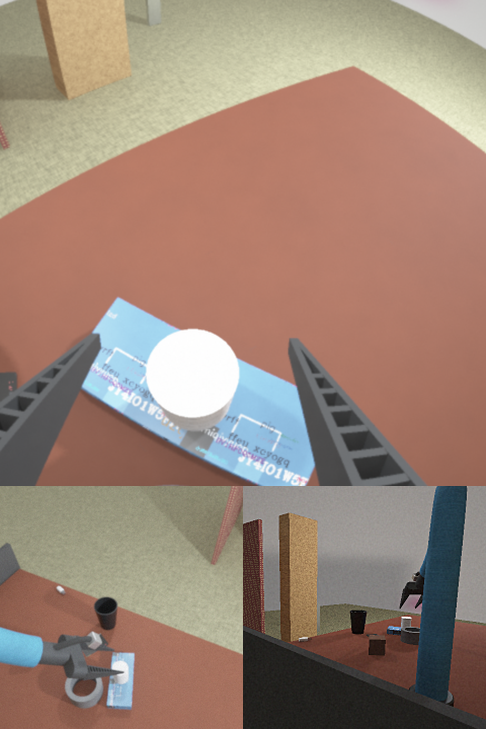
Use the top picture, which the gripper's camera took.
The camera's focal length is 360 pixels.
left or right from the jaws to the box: Right.
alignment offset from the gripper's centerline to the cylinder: 0.3 centimetres to the left, then 3.4 centimetres down.
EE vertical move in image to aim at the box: Down.
